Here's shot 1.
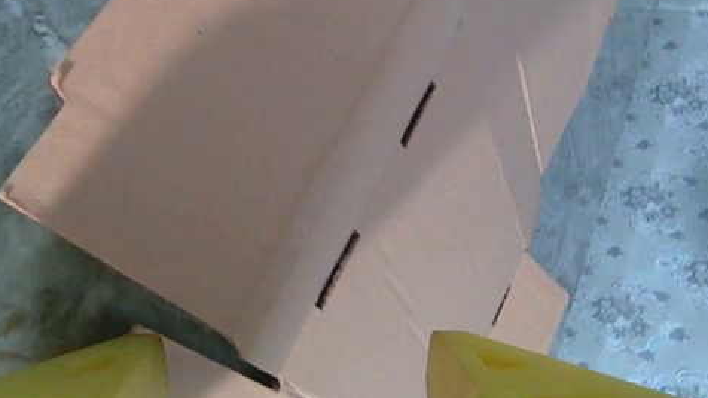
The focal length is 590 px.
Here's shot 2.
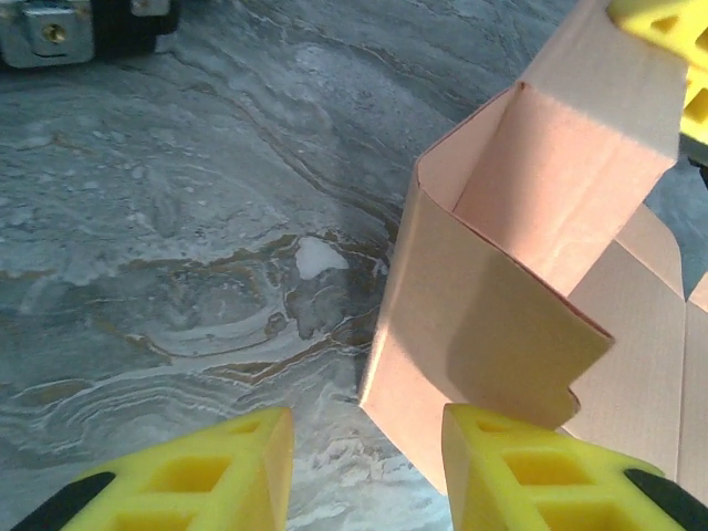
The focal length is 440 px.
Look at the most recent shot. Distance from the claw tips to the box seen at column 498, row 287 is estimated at 4 cm.
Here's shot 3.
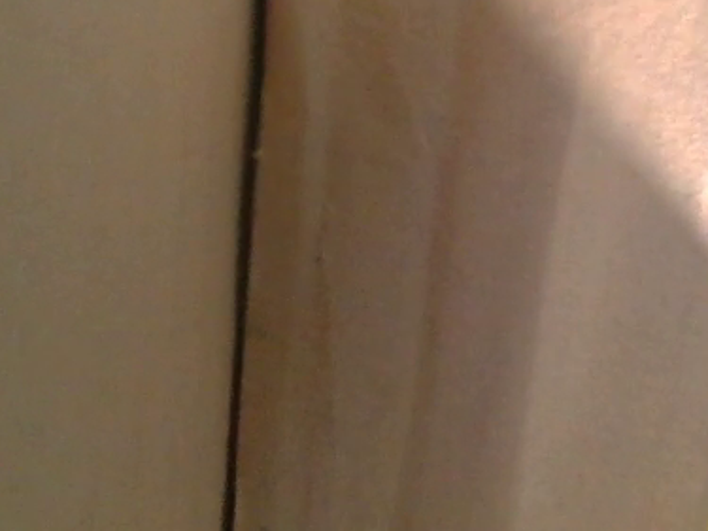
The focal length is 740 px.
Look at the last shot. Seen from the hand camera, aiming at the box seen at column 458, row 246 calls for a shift up.
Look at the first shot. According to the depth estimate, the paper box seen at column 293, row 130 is 12 cm from the camera.
